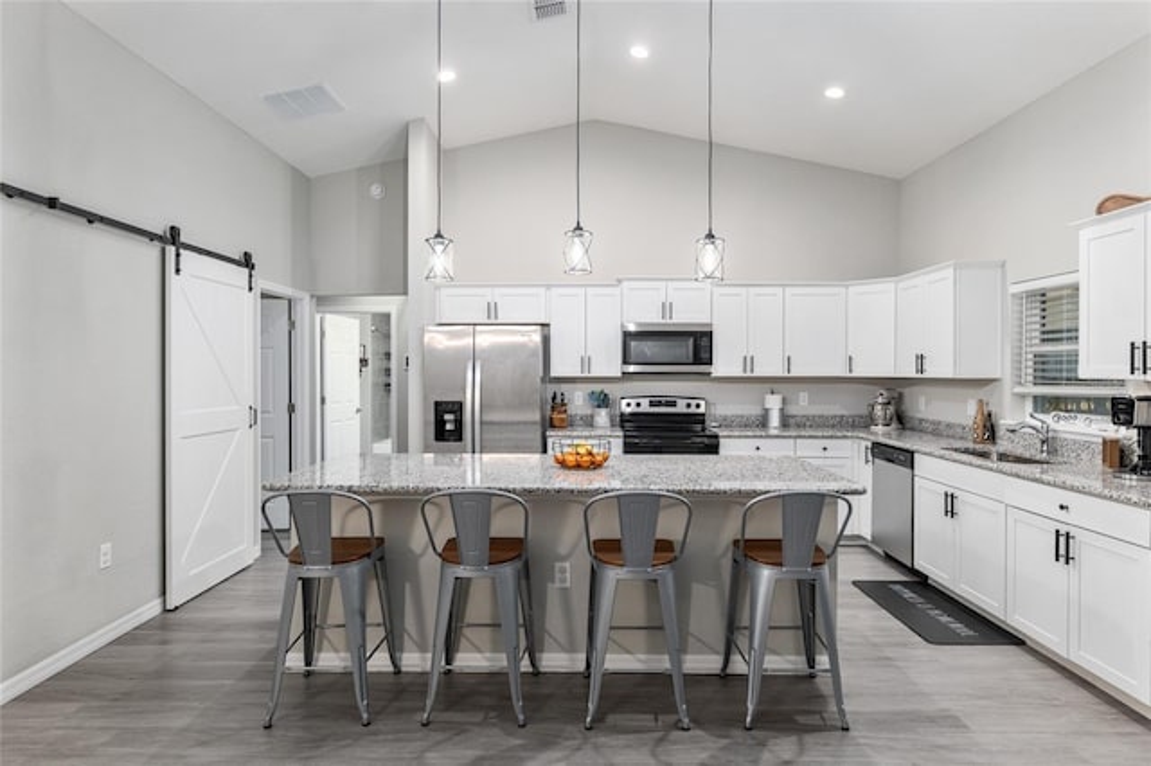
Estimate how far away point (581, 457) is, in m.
3.336
